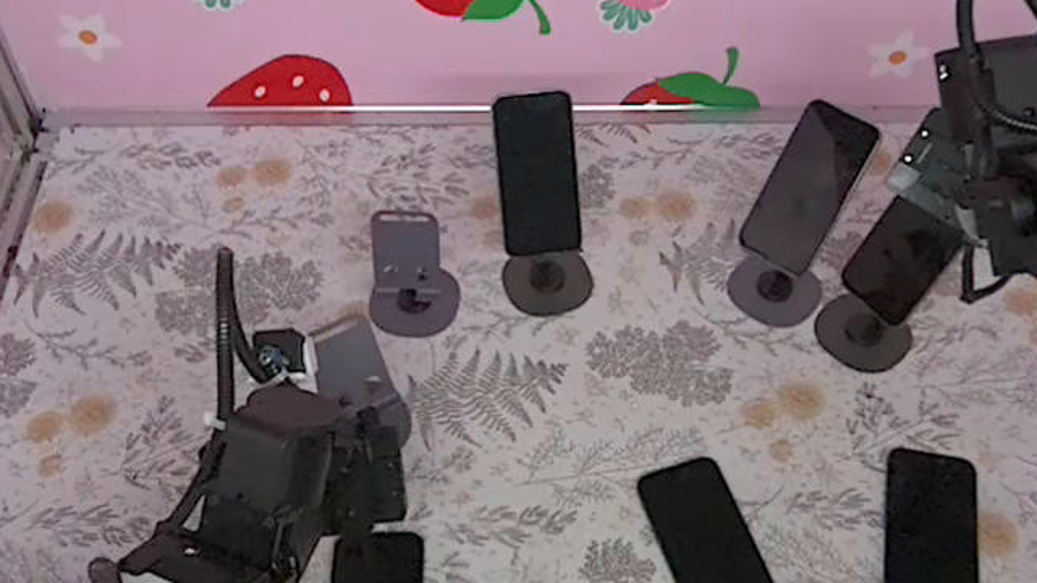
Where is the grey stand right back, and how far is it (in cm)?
(761, 287), 110.0 cm
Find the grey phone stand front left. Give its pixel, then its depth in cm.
(353, 355), 95.1 cm
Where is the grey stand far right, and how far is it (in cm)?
(850, 327), 107.0 cm
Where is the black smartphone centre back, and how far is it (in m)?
(536, 143), 1.016 m
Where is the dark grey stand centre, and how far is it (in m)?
(544, 284), 1.100 m
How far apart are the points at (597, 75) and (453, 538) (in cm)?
51.9
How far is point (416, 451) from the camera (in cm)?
99.2
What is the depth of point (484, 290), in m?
1.10
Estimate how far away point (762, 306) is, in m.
1.08
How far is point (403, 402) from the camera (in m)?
1.02
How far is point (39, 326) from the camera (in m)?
1.07
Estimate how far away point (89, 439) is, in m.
1.00
